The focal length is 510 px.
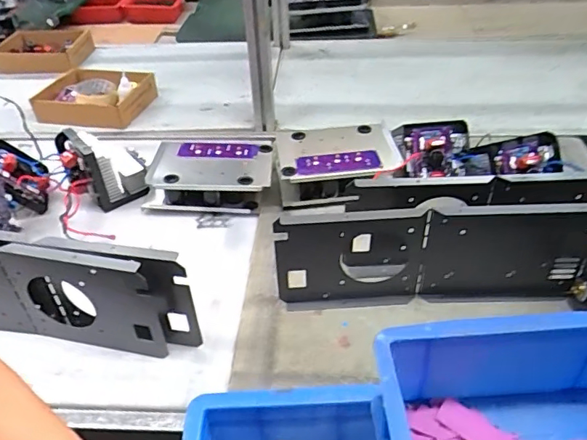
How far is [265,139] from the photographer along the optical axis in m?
0.991

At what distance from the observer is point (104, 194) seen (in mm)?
850

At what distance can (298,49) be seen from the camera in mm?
1361

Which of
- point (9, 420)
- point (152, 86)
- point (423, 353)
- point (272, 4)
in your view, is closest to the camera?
point (9, 420)

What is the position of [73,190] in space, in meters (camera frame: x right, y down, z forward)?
(-0.366, -0.049, 0.843)

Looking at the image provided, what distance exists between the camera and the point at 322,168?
2.694 feet

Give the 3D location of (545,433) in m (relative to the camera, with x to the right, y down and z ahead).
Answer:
(0.190, 0.162, 0.383)

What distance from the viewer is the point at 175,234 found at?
0.839 m

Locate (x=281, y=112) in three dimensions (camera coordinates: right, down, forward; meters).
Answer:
(-0.027, -0.244, 1.145)

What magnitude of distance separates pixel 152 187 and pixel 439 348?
0.607 metres

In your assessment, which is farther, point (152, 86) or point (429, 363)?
point (152, 86)

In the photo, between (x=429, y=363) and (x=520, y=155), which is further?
(x=520, y=155)

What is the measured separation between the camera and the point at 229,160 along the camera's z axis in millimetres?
867

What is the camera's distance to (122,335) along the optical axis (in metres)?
0.621

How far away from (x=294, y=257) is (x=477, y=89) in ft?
2.488

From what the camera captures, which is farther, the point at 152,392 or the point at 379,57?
the point at 379,57

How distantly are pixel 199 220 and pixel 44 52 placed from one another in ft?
2.680

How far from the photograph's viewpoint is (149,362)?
62.4 centimetres

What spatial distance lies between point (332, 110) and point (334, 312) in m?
0.559

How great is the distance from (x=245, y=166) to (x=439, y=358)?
551mm

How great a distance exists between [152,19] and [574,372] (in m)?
1.820

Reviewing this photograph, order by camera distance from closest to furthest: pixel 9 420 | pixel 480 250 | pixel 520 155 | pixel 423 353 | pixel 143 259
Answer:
pixel 9 420 → pixel 423 353 → pixel 143 259 → pixel 480 250 → pixel 520 155

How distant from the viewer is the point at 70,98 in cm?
110.4
